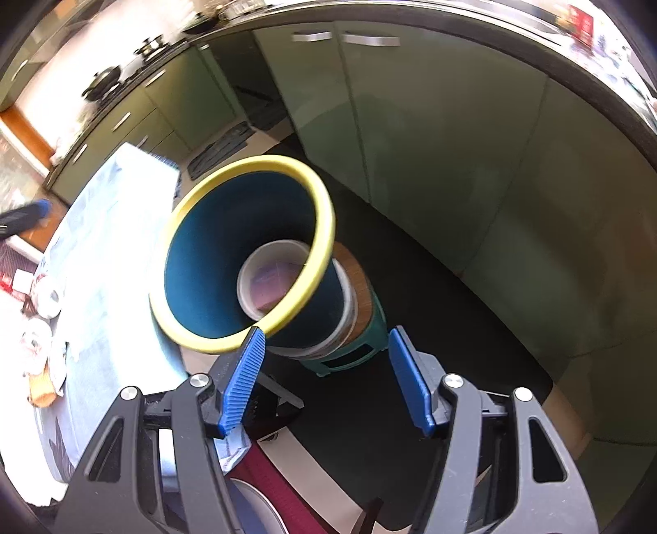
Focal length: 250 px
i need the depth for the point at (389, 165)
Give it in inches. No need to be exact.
about 24 in

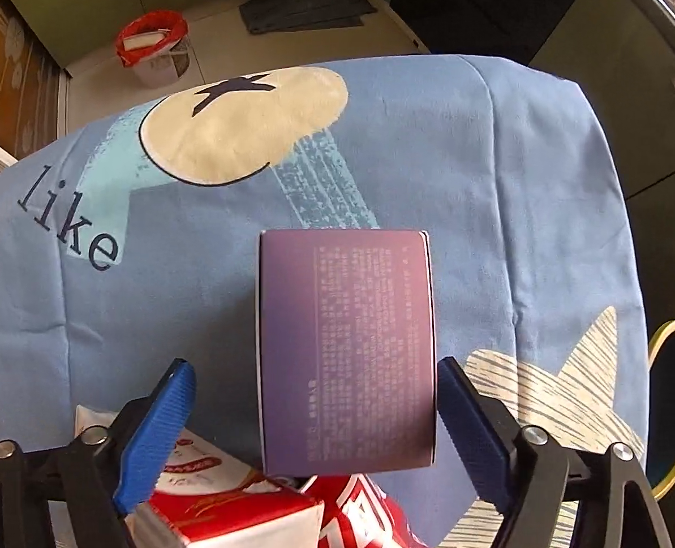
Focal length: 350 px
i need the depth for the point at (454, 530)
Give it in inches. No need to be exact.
about 6 in

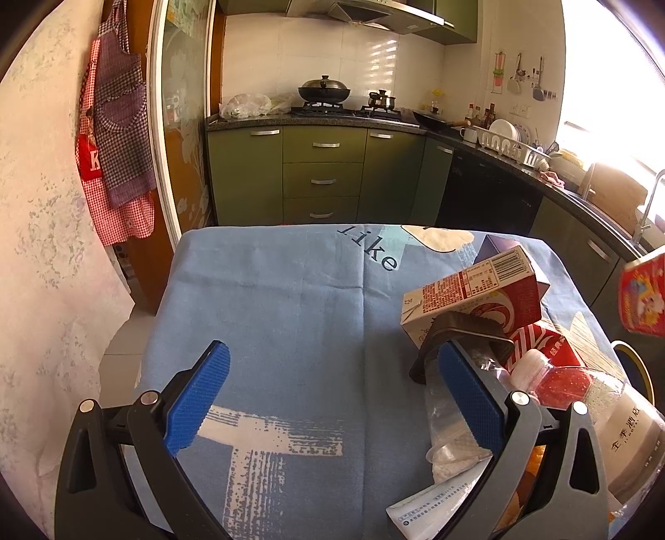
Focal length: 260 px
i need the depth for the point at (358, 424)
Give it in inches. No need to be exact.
about 6 in

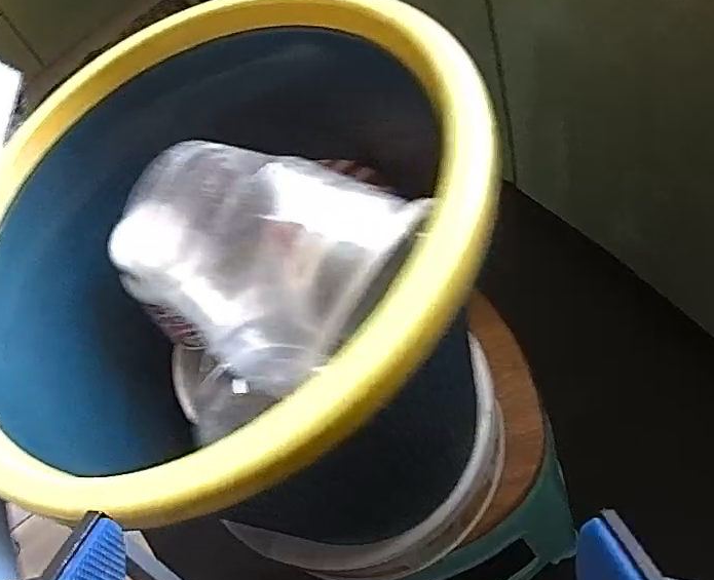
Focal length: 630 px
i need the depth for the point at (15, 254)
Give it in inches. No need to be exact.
about 11 in

